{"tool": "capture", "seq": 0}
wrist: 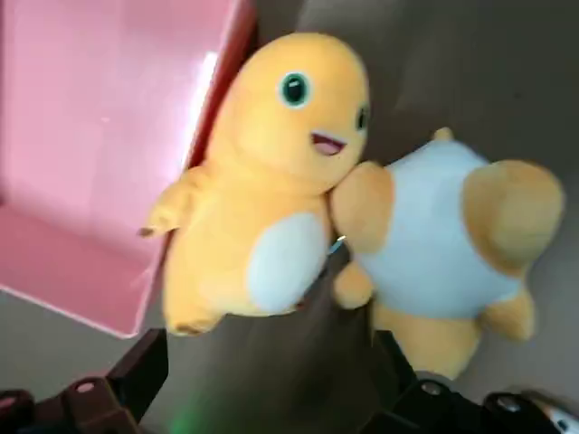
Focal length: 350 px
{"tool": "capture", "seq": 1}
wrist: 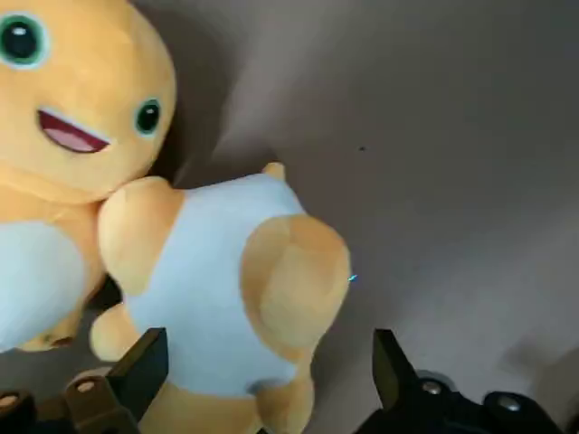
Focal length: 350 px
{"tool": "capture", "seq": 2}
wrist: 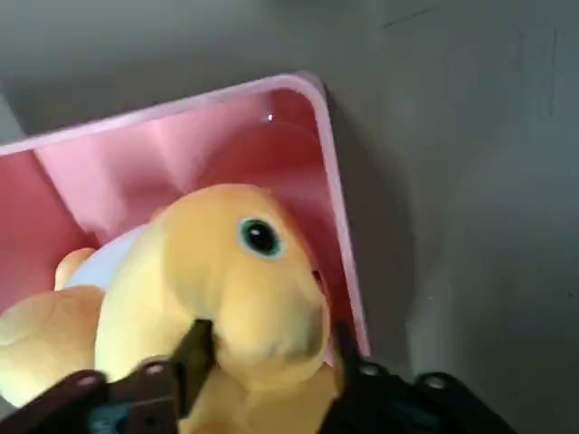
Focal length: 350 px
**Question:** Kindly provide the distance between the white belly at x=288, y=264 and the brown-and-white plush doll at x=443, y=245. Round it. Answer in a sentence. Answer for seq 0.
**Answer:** The vector from the white belly at x=288, y=264 to the brown-and-white plush doll at x=443, y=245 has a length of 11 cm.

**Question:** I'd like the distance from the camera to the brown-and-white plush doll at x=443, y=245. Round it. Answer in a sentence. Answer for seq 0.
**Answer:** The z-distance from the camera to the brown-and-white plush doll at x=443, y=245 is 25 cm.

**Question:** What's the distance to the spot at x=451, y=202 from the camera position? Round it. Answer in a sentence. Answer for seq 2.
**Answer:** The spot at x=451, y=202 lies at roughly 23 cm from the camera.

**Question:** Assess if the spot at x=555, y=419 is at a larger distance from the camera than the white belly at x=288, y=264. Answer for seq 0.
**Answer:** yes

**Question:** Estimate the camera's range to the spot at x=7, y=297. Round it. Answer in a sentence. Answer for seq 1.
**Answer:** The range from the camera to the spot at x=7, y=297 is 18 cm.

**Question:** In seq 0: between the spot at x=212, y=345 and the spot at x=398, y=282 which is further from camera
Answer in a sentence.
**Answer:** Of the spot at x=212, y=345 and the spot at x=398, y=282, the one farther from the camera is the spot at x=212, y=345.

